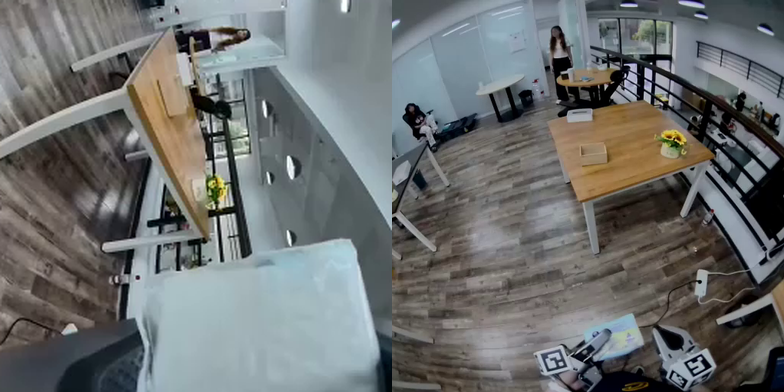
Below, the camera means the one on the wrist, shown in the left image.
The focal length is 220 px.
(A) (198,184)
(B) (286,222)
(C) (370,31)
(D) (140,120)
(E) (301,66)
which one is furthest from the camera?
(B) (286,222)

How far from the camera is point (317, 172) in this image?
5.570 m

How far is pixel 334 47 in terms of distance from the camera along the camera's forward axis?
3.191 metres

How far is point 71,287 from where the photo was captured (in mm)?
1136

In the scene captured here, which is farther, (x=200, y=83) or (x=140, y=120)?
(x=200, y=83)

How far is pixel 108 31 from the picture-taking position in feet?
6.407

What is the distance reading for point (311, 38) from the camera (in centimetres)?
321.7

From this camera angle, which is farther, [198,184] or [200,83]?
[200,83]

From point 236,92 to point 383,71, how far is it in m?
5.116

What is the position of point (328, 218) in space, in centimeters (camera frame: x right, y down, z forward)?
(364.1, 59.8, 531.7)

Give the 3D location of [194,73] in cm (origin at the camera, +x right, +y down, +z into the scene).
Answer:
(-6.4, -133.9, 229.9)

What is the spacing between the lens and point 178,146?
1.058 meters

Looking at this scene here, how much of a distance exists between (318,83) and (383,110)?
1177 mm

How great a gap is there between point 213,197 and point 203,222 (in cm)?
22.1

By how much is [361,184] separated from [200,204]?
152.5 cm

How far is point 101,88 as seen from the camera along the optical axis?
1807 mm

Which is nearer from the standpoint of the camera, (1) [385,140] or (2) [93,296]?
(2) [93,296]

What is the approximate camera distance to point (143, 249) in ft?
5.932

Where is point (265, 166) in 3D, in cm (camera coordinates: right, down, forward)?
(231.3, -101.0, 709.6)

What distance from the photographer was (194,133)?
1524mm

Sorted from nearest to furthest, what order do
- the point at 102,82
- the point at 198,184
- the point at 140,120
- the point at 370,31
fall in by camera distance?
the point at 140,120
the point at 198,184
the point at 102,82
the point at 370,31

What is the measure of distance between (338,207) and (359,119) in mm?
3190

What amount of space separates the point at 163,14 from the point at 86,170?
11.168 ft
